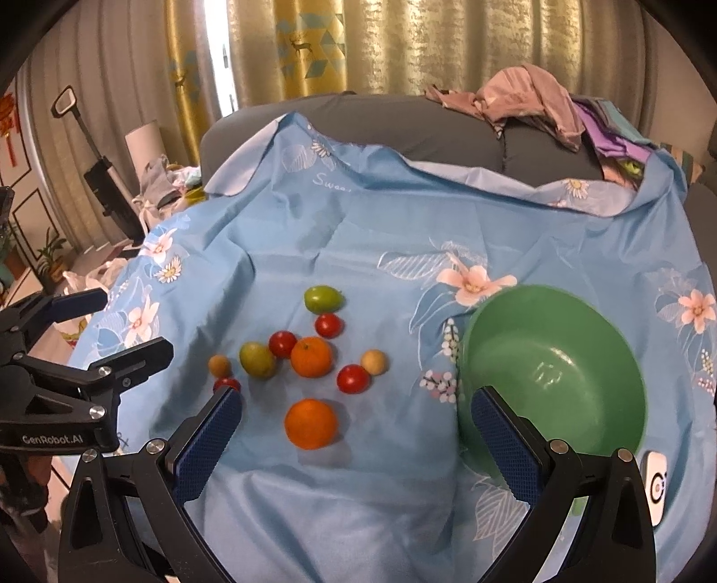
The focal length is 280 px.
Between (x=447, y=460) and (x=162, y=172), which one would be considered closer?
(x=447, y=460)

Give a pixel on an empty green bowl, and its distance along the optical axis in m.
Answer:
[556,380], 0.236 m

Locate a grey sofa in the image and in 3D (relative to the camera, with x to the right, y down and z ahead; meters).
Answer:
(403,121), at (0.099, -0.396, 0.486)

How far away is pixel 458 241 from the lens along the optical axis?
40.3cm

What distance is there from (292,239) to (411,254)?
166 mm

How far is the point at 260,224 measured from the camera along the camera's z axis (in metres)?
0.47

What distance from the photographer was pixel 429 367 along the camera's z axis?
24.7 centimetres

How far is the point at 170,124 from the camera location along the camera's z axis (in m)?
0.82

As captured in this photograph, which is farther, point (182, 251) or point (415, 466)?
point (182, 251)

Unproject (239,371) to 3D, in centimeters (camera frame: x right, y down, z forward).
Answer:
(-12.9, 7.0, 27.9)

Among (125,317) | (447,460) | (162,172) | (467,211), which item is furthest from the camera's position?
(162,172)

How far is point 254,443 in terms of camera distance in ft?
0.73

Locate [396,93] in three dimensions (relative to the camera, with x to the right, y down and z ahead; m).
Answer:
(0.139, -0.749, 0.748)

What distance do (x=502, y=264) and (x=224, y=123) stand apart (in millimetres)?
729

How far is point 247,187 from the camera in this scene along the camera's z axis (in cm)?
57.8

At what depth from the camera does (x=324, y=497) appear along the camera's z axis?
167 millimetres

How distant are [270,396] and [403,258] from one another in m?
0.23

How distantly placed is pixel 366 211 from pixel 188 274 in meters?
0.33

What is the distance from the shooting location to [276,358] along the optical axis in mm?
287
